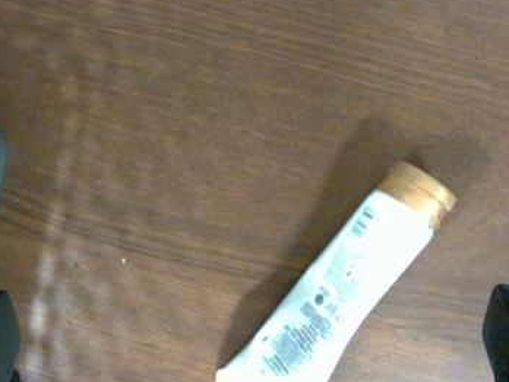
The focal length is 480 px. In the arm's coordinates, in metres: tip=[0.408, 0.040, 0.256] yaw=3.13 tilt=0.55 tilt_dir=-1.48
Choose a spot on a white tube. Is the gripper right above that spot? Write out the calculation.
White tube: at (274, 376)
Where the gripper would land: (273, 226)
Error right in the picture ~ 0.001 m
Error up in the picture ~ -0.097 m
Picture right, in the arm's axes = (cos(yaw), sin(yaw)) = (cos(3.13), sin(3.13)) = (-1.000, 0.012)
Picture up, in the arm's axes = (-sin(yaw), cos(yaw)) = (-0.012, -1.000)
Move = error right * picture right + error up * picture up = 0.001 * (-1.000, 0.012) + (-0.097) * (-0.012, -1.000) = (0.000, 0.097) m
Target = tip + move = (0.408, 0.040) + (0.000, 0.097) = (0.408, 0.137) m
Length of the move = sqrt(0.000**2 + 0.097**2) = 0.097 m
Lined up (within 0.02 m)? 0.097 >= 0.02, so no
